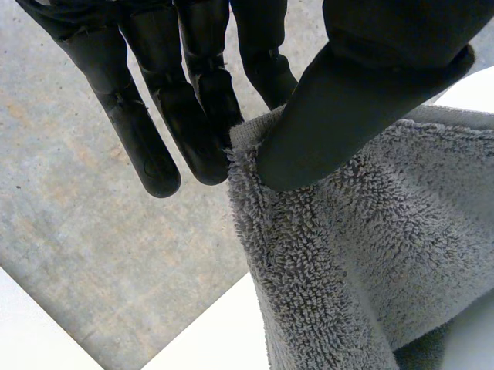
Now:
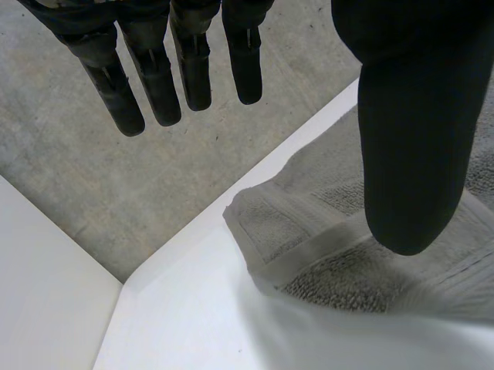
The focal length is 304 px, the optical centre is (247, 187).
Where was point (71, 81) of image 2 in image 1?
[93, 200]
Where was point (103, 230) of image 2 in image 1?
[110, 334]
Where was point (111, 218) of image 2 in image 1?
[118, 322]
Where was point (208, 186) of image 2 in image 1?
[209, 288]
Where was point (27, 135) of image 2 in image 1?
[49, 248]
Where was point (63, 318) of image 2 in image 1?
out of view
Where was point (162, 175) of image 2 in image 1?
[167, 280]
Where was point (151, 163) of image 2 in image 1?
[158, 270]
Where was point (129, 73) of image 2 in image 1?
[143, 192]
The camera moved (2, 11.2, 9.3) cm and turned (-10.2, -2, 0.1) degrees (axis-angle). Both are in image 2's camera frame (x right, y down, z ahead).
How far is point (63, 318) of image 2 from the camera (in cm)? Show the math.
Match in image 1: out of view, so can't triangulate
Estimated depth ≈ 43.5 cm
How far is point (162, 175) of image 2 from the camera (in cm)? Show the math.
Match in image 1: (167, 280)
Lens distortion: small
With the camera's turn undone = (167, 280) rotated by (10.2, 2, -0.1) degrees = (181, 223)
Shift in y = 223 - 175 = 48 px
Pixels from centre = 223 - 187 = 36 px
Depth = (focal length * move down - pixels from centre * move ahead) / shift = (304 * 11.2 - 36 * 9.3) / 48 = (3404.8 - 334.8) / 48 = 3070 / 48 = 64.0 cm
